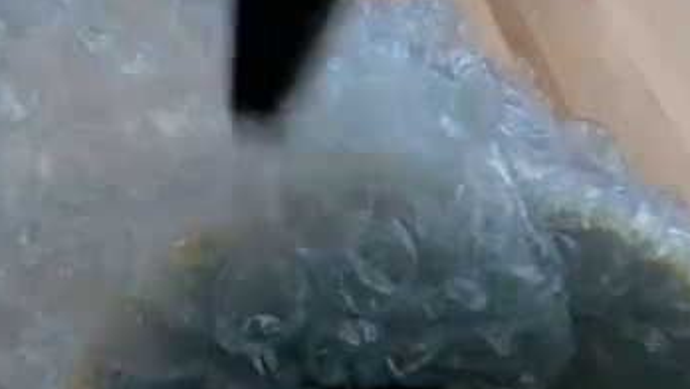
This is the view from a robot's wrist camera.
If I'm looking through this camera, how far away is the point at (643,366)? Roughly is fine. Around 9 cm
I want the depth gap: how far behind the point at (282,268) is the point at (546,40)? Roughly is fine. Around 18 cm
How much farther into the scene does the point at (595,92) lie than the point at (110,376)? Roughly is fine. Around 16 cm
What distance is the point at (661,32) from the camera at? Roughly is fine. Around 26 cm
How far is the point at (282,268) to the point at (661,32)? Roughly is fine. Around 23 cm
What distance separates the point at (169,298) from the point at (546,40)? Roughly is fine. Around 21 cm
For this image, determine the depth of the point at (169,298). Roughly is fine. Around 8 cm
